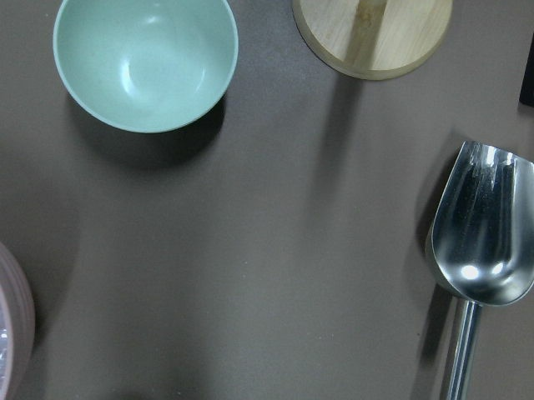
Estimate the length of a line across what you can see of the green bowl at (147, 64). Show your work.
True size ≈ 12.9 cm
Opposite edges: (57, 66), (234, 66)
Apparent size = 234 - 57 = 177 px
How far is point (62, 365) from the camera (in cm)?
32.6
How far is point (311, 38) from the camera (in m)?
0.346
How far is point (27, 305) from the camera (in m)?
0.268
